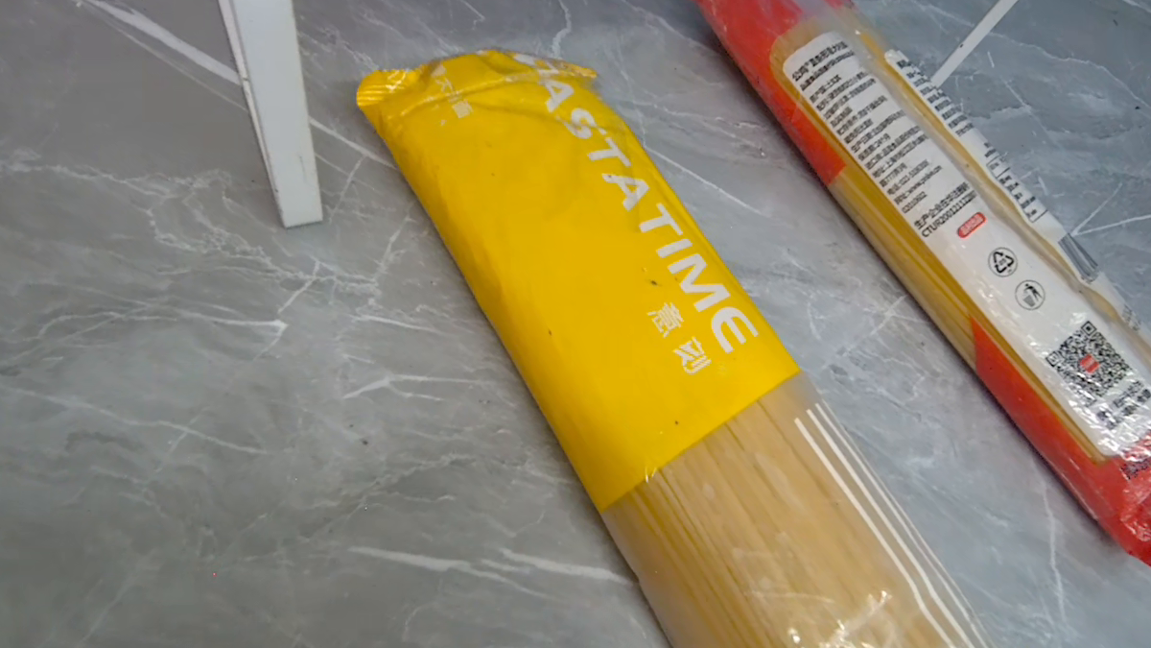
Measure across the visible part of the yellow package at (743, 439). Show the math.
True size ≈ 7.4 cm
Edge pixels: (604, 519), (819, 397)
Size in the image = √((819 - 604)² + (519 - 397)²) = 247 px
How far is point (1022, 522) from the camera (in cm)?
24.7
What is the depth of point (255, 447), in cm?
17.9
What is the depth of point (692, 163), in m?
0.27
